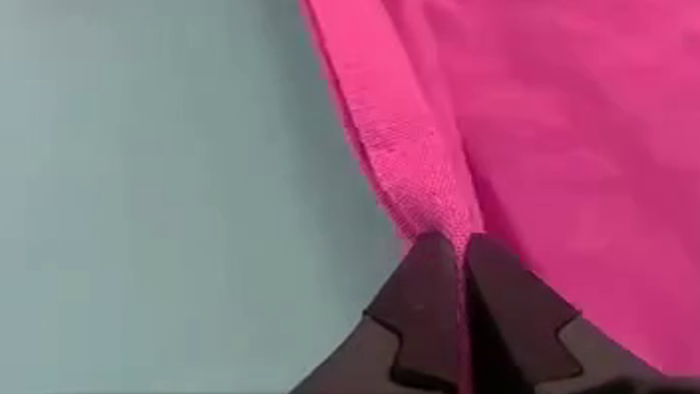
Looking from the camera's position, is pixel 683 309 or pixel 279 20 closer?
pixel 683 309

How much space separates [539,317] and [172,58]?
0.18 m

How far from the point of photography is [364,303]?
6.90 inches

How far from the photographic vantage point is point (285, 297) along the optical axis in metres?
0.18

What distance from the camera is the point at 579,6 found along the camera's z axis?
0.19 metres

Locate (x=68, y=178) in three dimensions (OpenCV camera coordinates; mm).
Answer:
(-90, -6, 210)

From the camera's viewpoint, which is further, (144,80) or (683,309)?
(144,80)

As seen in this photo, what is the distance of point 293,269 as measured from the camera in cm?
18.3

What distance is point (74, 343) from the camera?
7.45 inches

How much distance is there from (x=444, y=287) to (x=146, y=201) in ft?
0.46

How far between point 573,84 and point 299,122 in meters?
0.08

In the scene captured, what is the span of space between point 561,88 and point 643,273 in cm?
5.7

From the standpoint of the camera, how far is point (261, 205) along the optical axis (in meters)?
0.19

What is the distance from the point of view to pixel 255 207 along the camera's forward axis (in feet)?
0.63

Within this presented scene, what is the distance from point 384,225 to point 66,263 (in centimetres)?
9.7

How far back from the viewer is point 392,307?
7.7 centimetres

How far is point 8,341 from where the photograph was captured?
19.4 centimetres

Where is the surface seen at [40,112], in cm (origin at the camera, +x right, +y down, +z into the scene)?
(-10.5, -2.9, 22.2)

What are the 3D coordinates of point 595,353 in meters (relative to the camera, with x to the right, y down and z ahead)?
(0.025, 0.016, 0.065)

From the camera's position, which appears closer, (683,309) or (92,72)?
(683,309)
